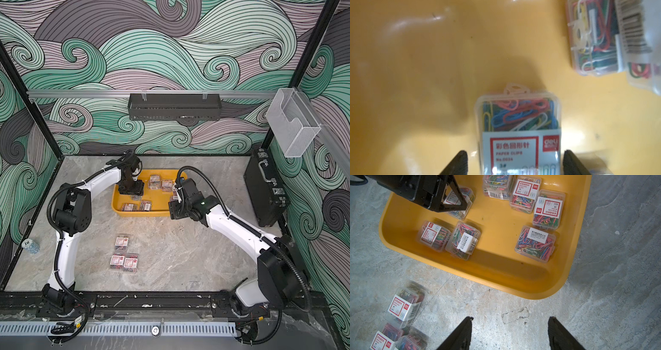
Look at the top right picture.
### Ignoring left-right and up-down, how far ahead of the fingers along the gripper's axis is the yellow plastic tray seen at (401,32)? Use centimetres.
about 3.0 cm

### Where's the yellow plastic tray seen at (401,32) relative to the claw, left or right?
left

